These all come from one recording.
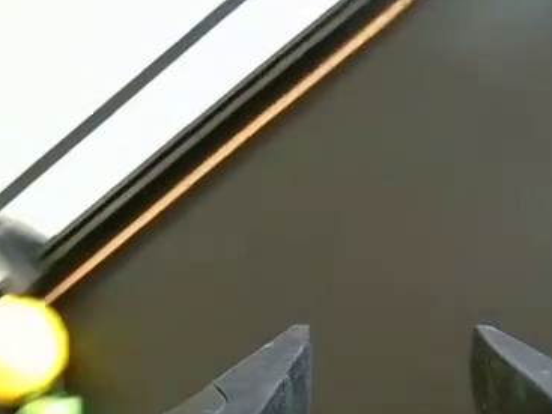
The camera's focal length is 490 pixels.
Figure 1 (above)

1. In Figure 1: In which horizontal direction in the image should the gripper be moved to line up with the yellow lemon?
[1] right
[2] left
2
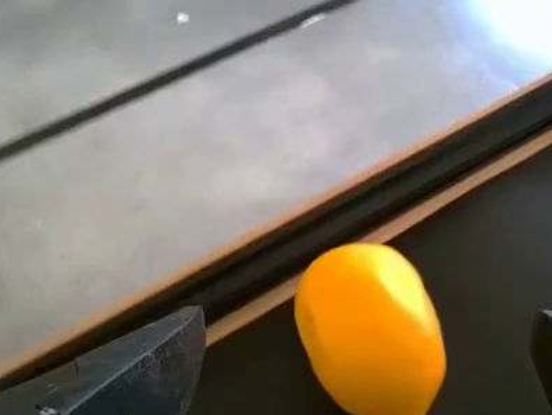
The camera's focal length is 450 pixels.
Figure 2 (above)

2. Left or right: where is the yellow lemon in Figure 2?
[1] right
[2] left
1
